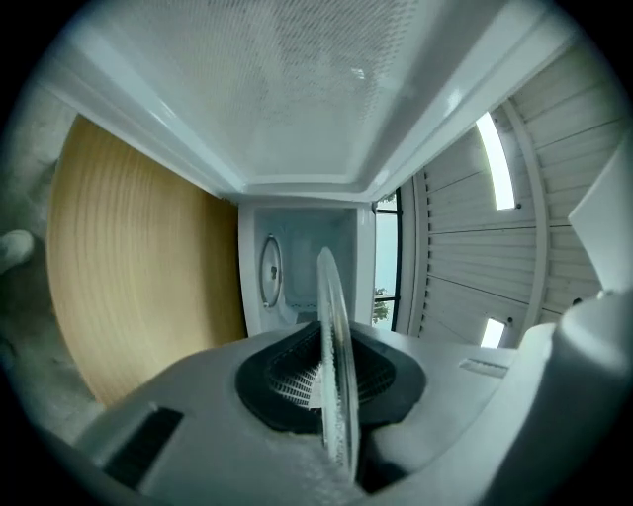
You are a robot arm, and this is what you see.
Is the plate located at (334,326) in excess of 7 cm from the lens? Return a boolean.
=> true
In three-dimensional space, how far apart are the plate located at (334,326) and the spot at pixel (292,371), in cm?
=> 4.0 cm
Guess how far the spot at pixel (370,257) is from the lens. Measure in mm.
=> 250 mm
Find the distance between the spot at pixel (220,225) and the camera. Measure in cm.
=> 21.8 cm
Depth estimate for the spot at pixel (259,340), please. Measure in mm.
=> 77 mm
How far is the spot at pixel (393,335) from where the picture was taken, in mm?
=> 78 mm
